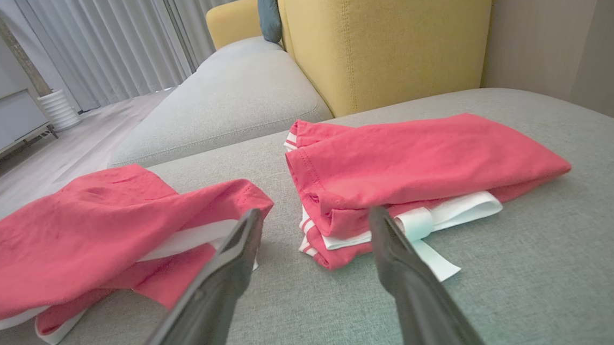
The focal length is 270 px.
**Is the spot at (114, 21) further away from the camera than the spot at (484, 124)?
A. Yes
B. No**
A

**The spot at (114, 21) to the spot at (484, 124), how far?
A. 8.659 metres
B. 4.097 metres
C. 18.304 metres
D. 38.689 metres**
B

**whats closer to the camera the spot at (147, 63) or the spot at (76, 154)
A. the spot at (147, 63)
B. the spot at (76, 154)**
B

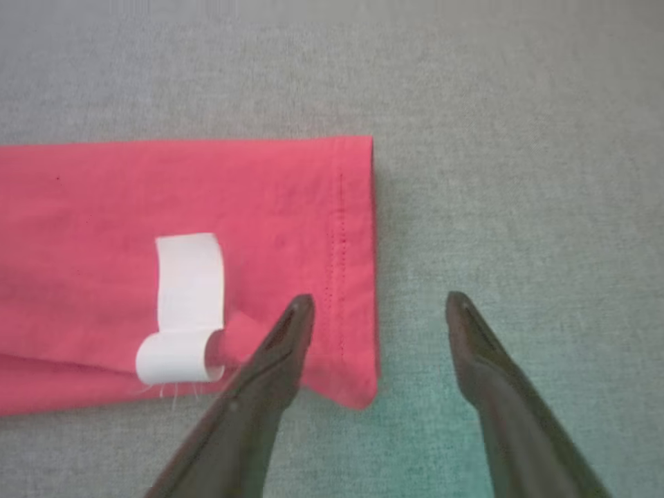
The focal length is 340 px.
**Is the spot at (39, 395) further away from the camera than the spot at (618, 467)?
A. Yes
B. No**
A

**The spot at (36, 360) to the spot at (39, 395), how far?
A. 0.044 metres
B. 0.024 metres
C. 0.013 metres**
C

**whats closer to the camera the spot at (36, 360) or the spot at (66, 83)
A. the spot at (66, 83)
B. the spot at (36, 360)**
B

